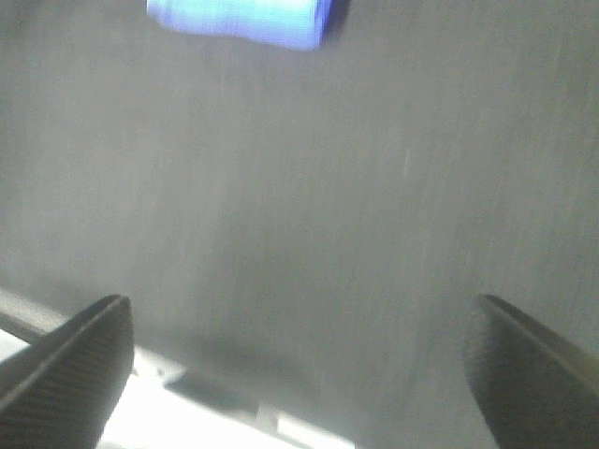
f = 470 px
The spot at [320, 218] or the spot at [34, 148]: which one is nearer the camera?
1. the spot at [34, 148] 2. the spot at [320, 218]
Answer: 2
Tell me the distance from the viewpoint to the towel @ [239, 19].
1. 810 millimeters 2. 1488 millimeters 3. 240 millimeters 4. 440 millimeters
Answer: 4
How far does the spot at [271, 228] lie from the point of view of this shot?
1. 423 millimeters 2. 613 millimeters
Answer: 1
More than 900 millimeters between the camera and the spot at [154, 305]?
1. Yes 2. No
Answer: 2
